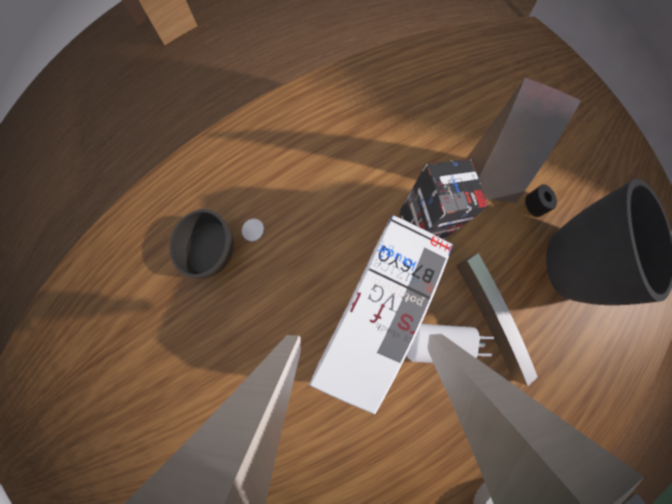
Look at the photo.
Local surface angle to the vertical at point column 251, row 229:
90°
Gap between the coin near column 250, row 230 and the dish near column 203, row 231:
0.8 centimetres
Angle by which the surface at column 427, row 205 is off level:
90°
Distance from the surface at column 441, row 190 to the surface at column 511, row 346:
13.5 centimetres
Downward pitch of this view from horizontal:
78°
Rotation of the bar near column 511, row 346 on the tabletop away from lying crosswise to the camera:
61°
